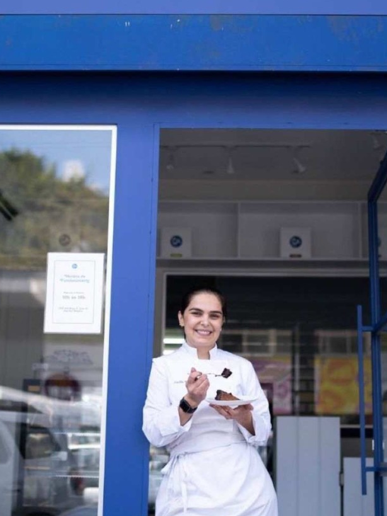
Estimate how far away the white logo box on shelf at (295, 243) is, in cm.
672.7
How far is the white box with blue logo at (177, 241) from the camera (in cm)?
673.8
